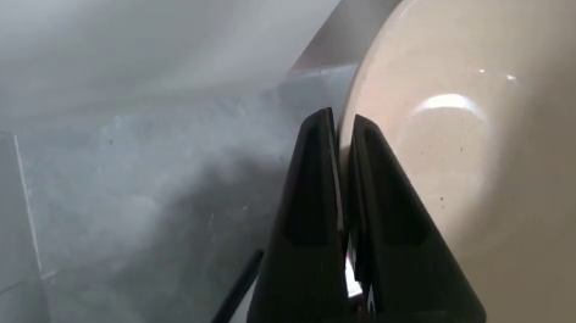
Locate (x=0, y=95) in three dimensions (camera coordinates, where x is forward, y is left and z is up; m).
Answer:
(0.413, 0.290, 0.067)

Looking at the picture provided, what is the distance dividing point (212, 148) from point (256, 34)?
36.5cm

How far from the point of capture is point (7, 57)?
1.086 feet

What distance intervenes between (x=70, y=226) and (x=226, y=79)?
0.363 metres

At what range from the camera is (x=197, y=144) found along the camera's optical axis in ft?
2.409

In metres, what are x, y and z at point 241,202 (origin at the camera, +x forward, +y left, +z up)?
(0.748, 0.085, -0.076)

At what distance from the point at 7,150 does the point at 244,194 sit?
0.375 m

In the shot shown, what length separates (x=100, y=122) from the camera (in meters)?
0.689

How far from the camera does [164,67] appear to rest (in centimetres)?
44.2

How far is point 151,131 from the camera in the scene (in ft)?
2.346

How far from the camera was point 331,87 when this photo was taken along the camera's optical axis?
813 mm

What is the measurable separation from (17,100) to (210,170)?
13.46 inches

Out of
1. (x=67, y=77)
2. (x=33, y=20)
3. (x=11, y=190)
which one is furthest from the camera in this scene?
(x=11, y=190)

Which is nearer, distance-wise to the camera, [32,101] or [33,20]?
[33,20]

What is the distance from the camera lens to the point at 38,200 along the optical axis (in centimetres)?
65.9

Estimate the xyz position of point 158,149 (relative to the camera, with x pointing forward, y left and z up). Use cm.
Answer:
(71.5, 22.7, 2.2)

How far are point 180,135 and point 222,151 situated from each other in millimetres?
81

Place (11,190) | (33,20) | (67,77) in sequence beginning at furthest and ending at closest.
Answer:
(11,190) > (67,77) > (33,20)

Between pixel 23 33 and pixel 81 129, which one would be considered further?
pixel 81 129

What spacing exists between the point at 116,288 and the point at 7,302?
0.535 feet

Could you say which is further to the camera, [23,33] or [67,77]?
[67,77]

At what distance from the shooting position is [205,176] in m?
0.734

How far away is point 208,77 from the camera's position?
52.5 cm
